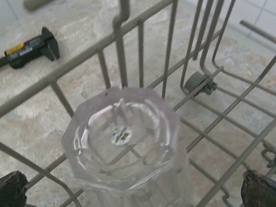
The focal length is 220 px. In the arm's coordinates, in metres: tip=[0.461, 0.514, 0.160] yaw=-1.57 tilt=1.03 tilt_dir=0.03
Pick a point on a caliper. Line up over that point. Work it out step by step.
Caliper: pixel (29, 52)
Spot straight below the gripper: (134, 188)
Gap right in the image ~ -0.157 m
Gap up in the image ~ 0.214 m
Image right, in the arm's axes = (cos(yaw), sin(yaw)) = (cos(-1.57), sin(-1.57)) = (0.001, -1.000)
Image up, in the arm's axes = (-sin(yaw), cos(yaw)) = (1.000, 0.001)
Move = gap right * image right + gap up * image up = -0.157 * (0.001, -1.000) + 0.214 * (1.000, 0.001) = (0.214, 0.157) m
Target = tip + move = (0.461, 0.514) + (0.214, 0.157) = (0.675, 0.671) m
Length of the move = sqrt(0.214**2 + 0.157**2) = 0.265 m
Lined up already (within 0.02 m)? 0.265 >= 0.02, so no
